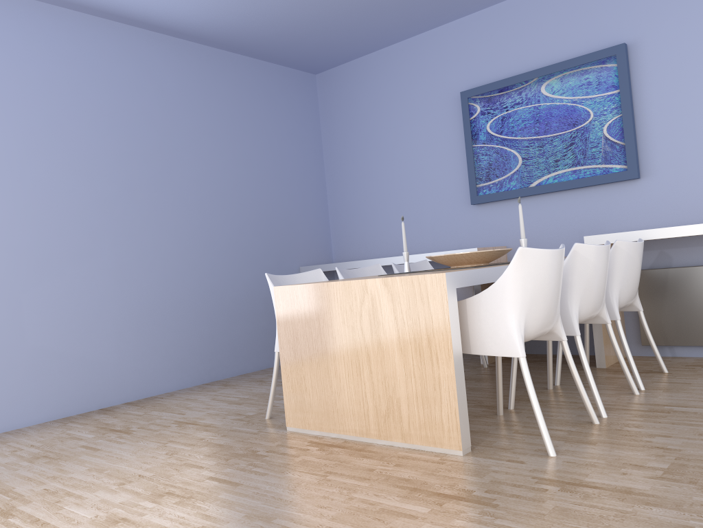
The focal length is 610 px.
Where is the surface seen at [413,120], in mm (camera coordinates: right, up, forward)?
(534, 1230, 5233)

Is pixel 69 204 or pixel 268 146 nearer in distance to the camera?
pixel 69 204

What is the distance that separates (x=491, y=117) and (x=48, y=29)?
3.17 meters

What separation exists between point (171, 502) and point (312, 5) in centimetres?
355

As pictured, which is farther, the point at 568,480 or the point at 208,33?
the point at 208,33

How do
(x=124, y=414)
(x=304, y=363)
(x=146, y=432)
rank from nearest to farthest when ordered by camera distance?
1. (x=304, y=363)
2. (x=146, y=432)
3. (x=124, y=414)

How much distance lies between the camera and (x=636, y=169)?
403 cm

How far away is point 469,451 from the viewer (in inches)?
95.2

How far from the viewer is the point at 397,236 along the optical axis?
541 cm

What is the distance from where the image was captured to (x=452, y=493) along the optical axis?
201 cm

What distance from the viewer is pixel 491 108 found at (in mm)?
4680

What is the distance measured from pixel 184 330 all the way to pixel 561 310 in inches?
113

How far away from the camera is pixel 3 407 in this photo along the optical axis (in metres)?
3.62

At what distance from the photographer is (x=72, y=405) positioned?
155 inches

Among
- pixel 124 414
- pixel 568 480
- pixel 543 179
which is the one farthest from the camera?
pixel 543 179

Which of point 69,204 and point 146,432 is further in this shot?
point 69,204

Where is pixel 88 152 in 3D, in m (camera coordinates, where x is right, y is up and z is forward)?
(-1.79, 0.76, 4.14)

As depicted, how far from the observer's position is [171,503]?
2.15 meters

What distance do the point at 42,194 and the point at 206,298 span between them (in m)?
1.41

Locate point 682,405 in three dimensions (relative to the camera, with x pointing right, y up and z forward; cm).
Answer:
(152, -65, 280)

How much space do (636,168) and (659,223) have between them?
40 cm

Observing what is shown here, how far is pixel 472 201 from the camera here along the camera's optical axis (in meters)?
4.83

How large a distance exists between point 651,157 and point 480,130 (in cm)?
127
